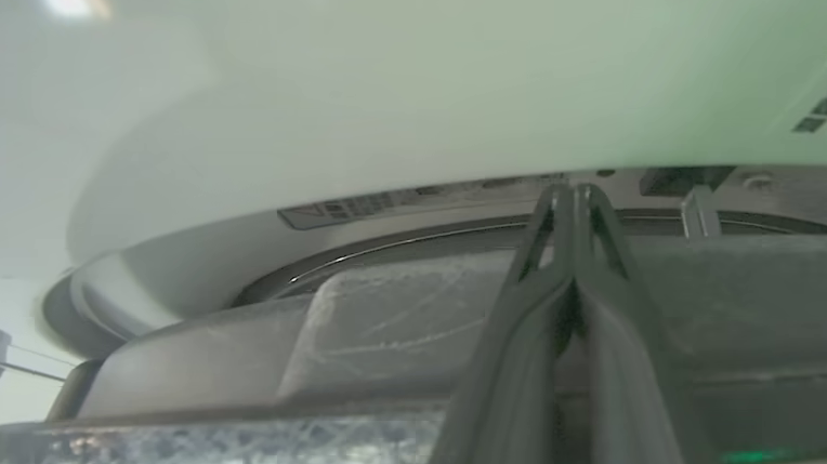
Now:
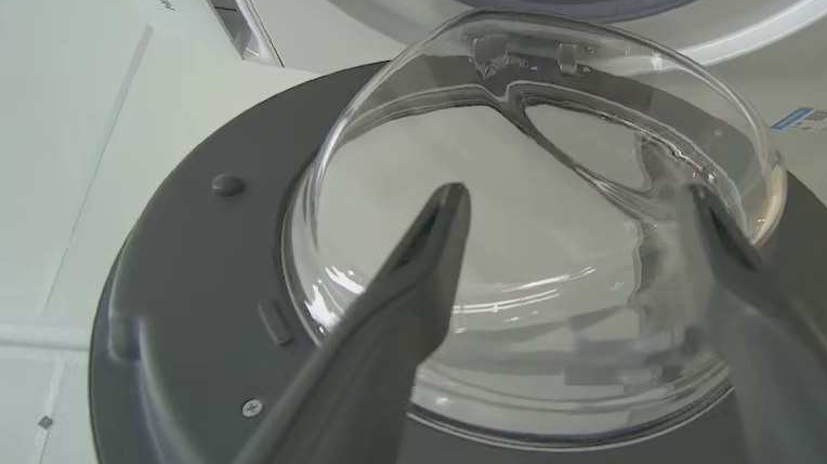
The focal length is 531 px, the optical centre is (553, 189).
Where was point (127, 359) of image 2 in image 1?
out of view
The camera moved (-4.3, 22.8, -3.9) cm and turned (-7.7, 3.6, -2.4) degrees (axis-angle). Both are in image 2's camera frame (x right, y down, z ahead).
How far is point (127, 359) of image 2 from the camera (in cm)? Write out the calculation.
Match in image 1: out of view, so can't triangulate
Estimated depth ≈ 23.6 cm
